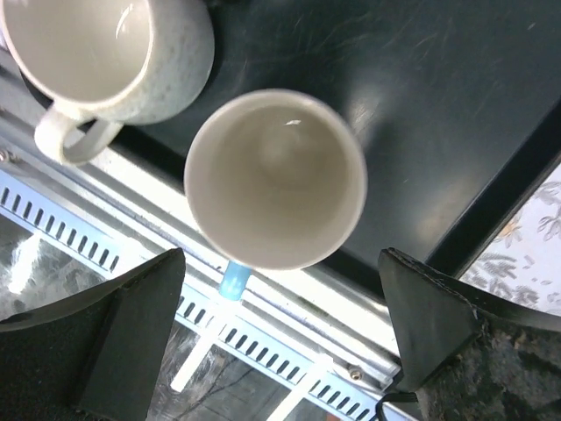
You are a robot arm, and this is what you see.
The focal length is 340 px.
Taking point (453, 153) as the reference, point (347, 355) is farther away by 62mm.
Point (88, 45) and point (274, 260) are 166mm apart.
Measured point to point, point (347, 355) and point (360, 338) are 21mm apart.
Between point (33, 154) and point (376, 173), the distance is 273mm.
